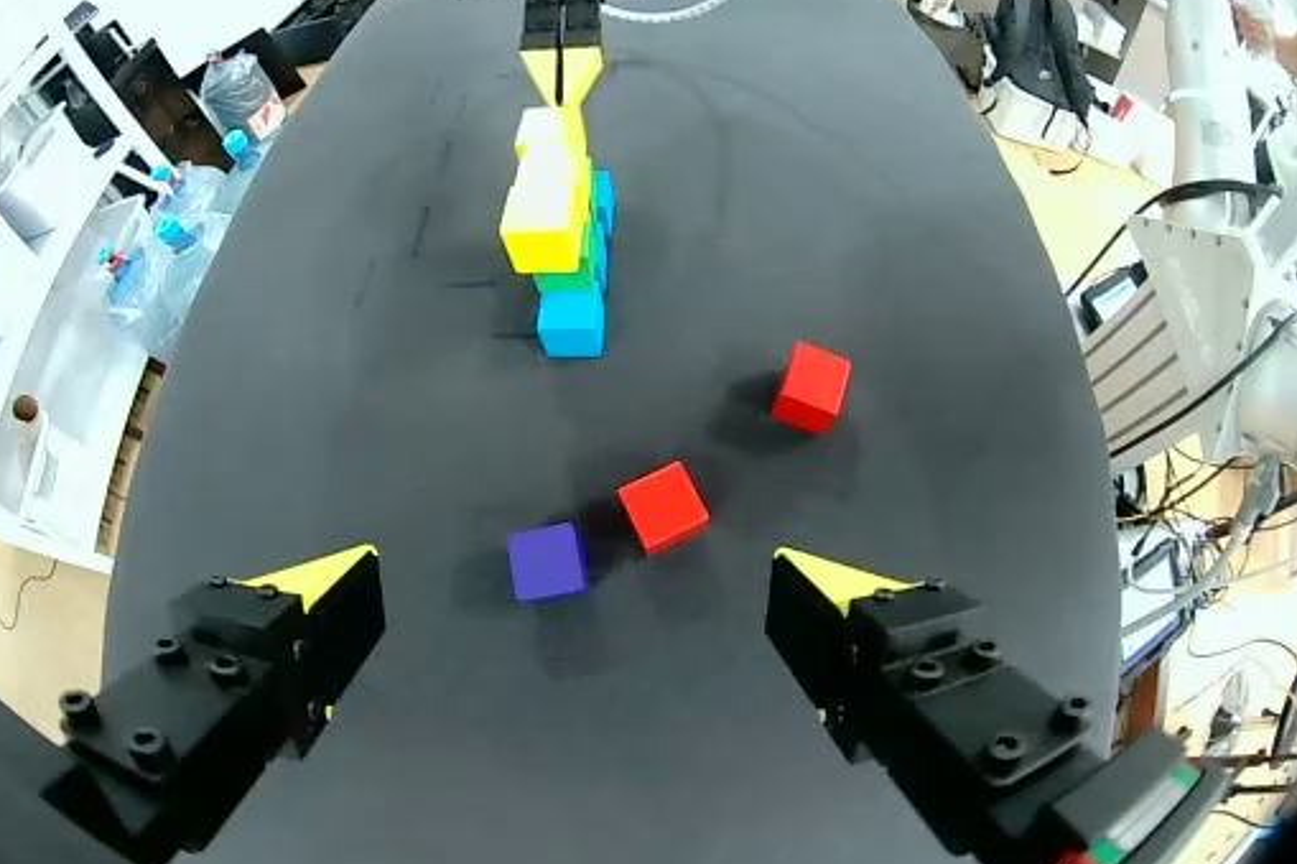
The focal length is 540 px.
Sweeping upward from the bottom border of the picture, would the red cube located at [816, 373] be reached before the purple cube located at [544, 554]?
no
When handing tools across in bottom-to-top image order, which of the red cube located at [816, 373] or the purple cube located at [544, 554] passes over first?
the purple cube
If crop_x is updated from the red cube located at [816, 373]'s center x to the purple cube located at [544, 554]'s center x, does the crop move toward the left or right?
left
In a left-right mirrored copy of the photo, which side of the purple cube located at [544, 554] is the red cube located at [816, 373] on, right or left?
left
